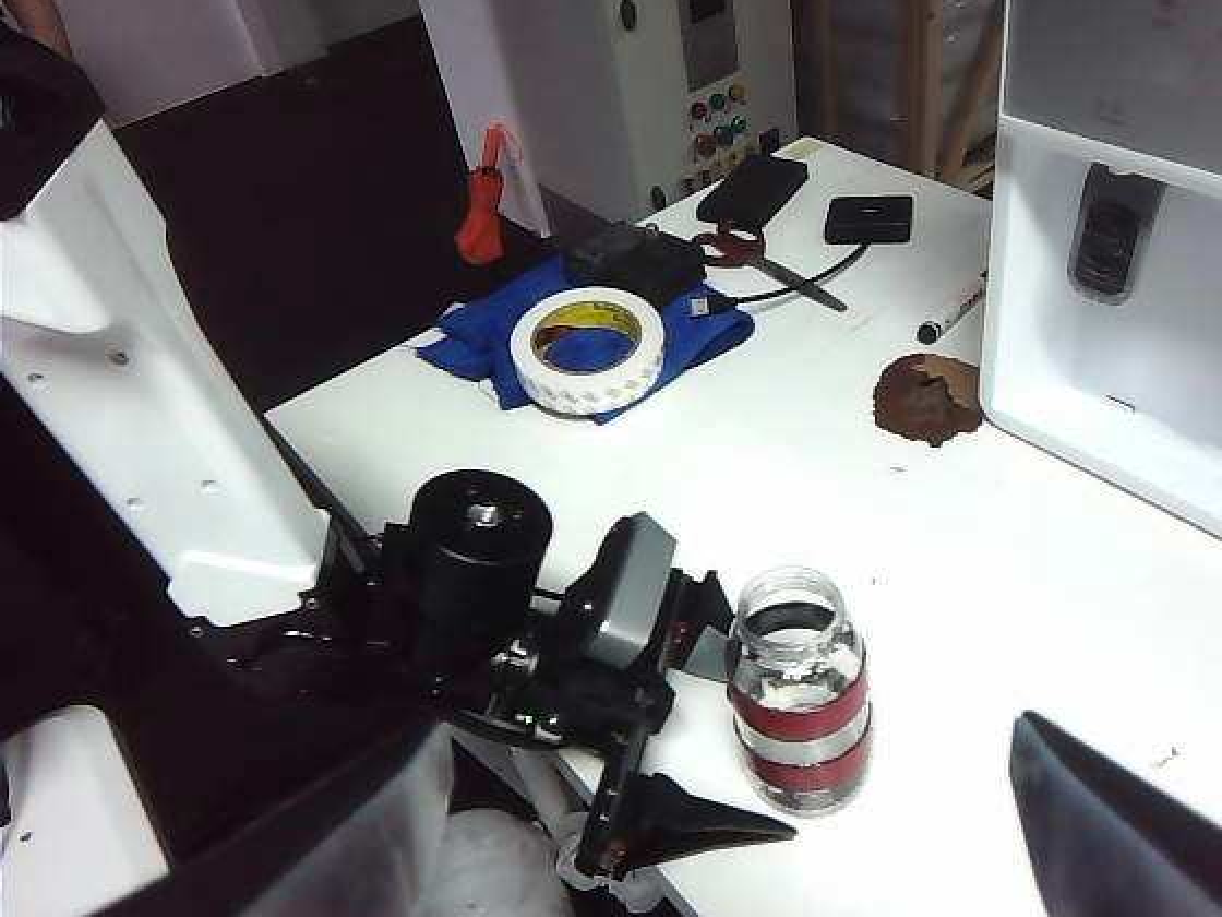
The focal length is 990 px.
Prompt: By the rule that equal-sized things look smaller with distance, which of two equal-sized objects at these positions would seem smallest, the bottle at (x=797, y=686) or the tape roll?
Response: The tape roll.

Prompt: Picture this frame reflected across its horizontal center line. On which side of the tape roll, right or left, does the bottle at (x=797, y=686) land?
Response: Right.

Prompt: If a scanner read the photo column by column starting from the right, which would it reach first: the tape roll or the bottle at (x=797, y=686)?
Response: The bottle.

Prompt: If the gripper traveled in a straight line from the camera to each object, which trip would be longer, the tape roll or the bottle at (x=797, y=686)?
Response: The tape roll.

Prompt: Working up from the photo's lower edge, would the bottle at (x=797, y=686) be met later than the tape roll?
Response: No.

